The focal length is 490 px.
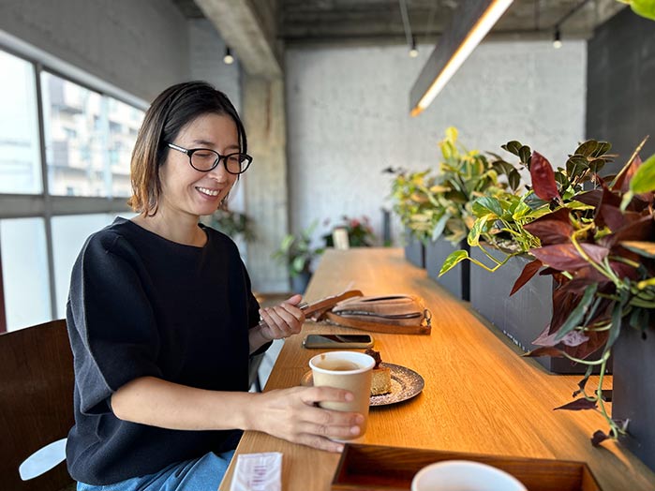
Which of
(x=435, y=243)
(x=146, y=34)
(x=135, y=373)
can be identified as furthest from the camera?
(x=146, y=34)

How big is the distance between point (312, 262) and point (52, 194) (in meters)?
3.89

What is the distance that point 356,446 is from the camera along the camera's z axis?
2.28ft

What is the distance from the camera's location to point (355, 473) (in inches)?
27.3

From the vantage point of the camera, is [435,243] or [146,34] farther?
[146,34]

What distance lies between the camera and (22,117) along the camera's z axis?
3420mm

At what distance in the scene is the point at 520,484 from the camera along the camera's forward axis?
19.7 inches

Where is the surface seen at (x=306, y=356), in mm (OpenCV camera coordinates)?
(-50, 269, 1186)

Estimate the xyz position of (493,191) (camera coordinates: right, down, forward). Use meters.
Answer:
(0.58, -0.19, 1.71)

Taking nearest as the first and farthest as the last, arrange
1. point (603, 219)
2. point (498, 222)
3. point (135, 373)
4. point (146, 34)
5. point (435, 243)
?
point (603, 219), point (135, 373), point (498, 222), point (435, 243), point (146, 34)

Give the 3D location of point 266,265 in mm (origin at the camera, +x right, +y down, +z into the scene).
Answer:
(-862, 285, 6919)

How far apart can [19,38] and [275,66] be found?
11.4 feet

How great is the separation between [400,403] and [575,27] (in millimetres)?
7139

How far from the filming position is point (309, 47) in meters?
6.79

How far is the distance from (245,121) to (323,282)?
4992mm

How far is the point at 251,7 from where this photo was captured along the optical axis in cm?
436

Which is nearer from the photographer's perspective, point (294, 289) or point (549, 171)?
point (549, 171)

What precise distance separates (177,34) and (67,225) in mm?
3431

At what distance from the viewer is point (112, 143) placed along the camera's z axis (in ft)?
16.6

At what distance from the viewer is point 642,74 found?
5.36 m

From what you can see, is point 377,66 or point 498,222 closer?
point 498,222

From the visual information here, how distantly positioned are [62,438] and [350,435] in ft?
2.88

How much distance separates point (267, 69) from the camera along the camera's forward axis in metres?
6.34
